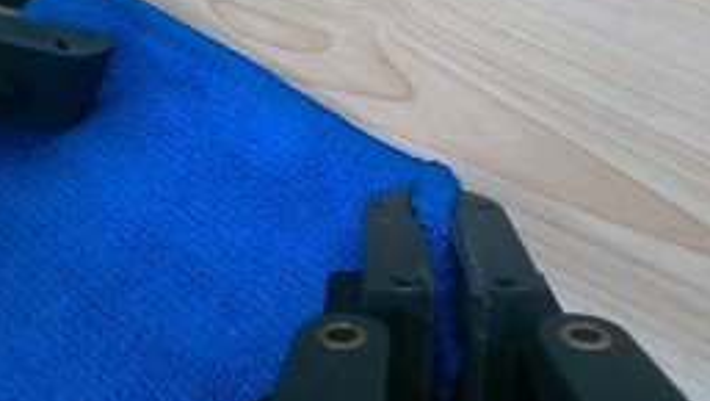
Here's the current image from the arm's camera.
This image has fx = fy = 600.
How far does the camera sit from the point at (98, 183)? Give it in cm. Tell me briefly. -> 11.4 centimeters from the camera.
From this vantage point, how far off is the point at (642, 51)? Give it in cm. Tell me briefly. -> Approximately 13.0 centimeters.
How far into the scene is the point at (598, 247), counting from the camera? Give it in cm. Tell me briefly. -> Its depth is about 11.1 centimeters.
